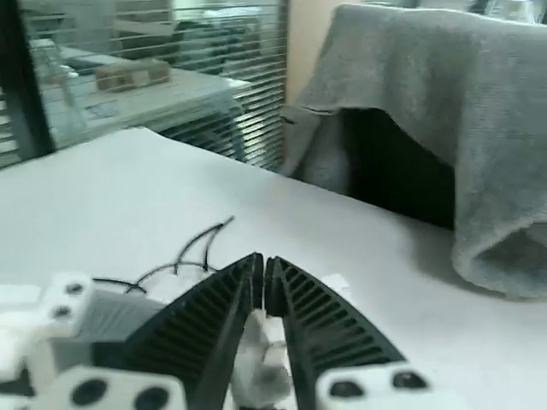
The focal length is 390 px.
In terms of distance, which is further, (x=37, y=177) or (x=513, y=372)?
(x=37, y=177)

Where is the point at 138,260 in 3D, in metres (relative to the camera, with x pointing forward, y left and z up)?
(0.430, 0.145, -0.068)

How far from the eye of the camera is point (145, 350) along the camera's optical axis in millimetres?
82

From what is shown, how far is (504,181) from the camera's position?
31.6cm

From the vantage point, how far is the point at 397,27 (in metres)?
0.39

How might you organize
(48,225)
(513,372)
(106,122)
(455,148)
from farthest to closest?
(106,122) > (48,225) > (455,148) > (513,372)

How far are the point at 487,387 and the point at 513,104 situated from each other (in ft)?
0.72

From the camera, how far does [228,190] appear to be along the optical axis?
537 mm

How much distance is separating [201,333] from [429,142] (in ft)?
1.26

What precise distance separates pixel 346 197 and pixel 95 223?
0.32 meters

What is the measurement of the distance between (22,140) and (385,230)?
586mm

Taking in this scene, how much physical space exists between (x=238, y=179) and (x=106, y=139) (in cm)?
29.2

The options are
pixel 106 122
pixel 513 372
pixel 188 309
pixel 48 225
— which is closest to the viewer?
pixel 188 309

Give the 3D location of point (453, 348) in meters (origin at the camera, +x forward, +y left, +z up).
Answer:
(0.308, -0.146, -0.118)

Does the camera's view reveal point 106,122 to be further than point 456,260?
Yes

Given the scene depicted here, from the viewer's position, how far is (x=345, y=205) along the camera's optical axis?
495mm

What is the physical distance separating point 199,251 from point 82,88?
1.600 feet

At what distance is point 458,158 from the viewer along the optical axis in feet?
1.18

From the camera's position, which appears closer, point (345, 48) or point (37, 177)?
point (345, 48)

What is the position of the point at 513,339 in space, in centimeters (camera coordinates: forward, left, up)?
(31.2, -19.6, -11.2)

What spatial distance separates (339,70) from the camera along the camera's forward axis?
43.4cm

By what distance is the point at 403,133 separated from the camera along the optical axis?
1.536 feet

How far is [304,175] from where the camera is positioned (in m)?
0.58
